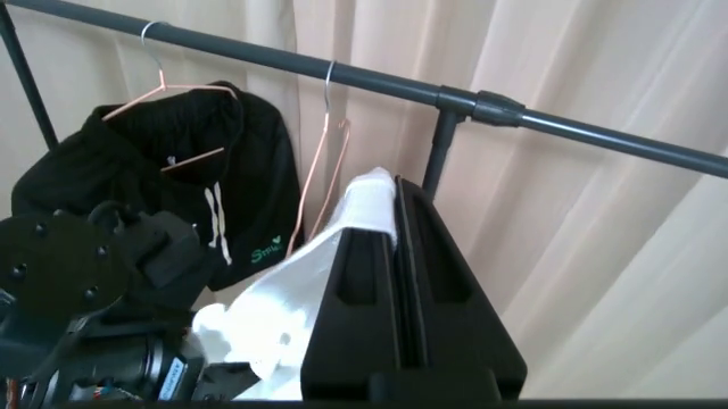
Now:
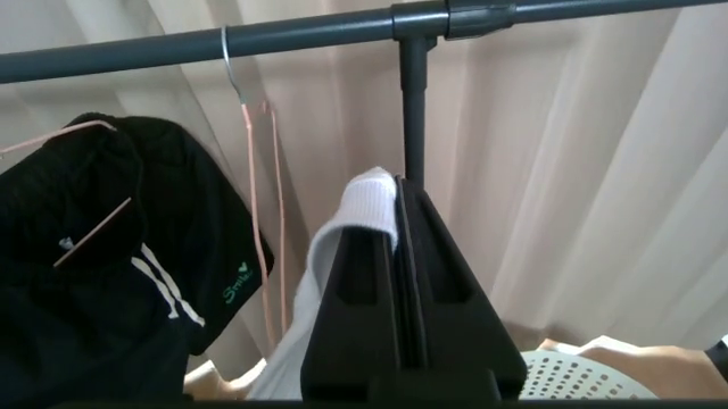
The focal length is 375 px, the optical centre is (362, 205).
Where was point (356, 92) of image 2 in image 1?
[418, 137]
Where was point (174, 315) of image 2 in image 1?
[213, 244]
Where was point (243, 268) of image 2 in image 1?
[277, 240]
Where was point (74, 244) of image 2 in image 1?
[175, 163]
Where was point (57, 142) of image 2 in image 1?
[197, 92]
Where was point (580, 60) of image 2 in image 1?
[610, 180]
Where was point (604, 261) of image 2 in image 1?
[590, 375]
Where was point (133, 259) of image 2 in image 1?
[206, 189]
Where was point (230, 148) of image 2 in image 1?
[307, 141]
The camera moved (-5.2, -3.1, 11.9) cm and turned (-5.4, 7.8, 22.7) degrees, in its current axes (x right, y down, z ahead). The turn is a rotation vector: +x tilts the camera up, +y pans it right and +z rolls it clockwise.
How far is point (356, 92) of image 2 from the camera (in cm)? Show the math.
Same point in image 1: (418, 137)
Lens distortion: small
Corrected for the turn = (418, 137) rotated by (5.4, -7.8, -22.7) degrees = (331, 94)
Parallax in x = 331 - 356 = -25 px
Pixels from centre = 331 - 362 = -31 px
Depth = (focal length × move right - pixels from centre × move ahead) / parallax = (375 × (-5.2) - (-31) × 11.9) / (-25) = (-1950 - (-368.9)) / (-25) = -1581.1 / (-25) = 63.2 cm
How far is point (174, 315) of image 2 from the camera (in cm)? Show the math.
Same point in image 1: (213, 244)
Lens distortion: small
Corrected for the turn = (213, 244) rotated by (5.4, -7.8, -22.7) degrees = (176, 278)
Parallax in y = 278 - 315 = -37 px
Pixels from centre = 278 - 205 = 73 px
Depth = (focal length × move down - pixels from centre × move ahead) / parallax = (375 × (-3.1) - 73 × 11.9) / (-37) = (-1162.5 - 868.7) / (-37) = -2031.2 / (-37) = 54.9 cm
